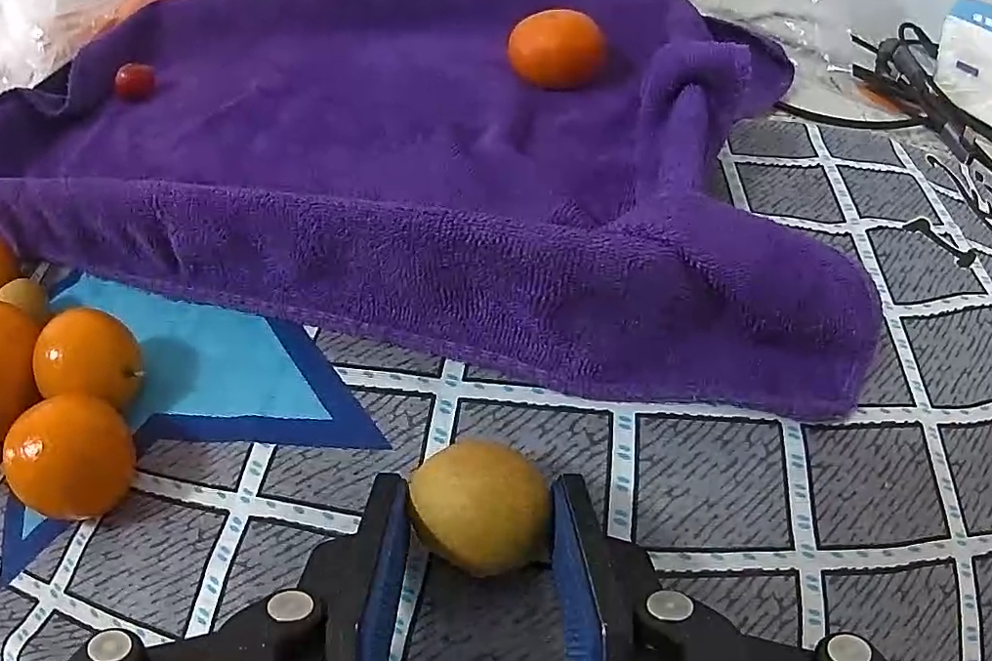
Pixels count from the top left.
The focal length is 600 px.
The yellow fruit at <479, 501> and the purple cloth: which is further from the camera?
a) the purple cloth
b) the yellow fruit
a)
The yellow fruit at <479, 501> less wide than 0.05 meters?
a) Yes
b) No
a)
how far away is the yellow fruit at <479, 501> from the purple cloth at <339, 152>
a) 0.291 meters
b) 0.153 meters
b)
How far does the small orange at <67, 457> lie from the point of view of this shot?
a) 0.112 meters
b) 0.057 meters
a)
